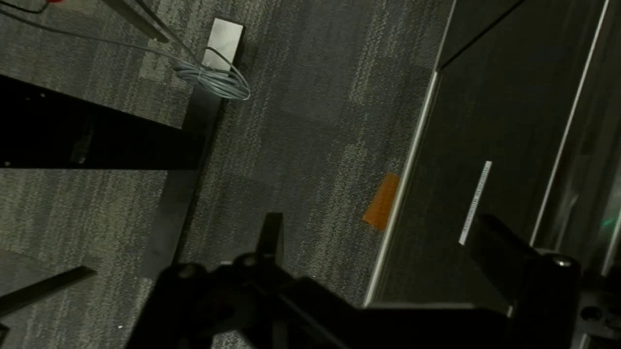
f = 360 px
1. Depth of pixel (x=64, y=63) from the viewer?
86.8 cm
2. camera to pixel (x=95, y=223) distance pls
87.7 cm
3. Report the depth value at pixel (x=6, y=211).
88.0 cm
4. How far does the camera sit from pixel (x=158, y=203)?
83.6 cm
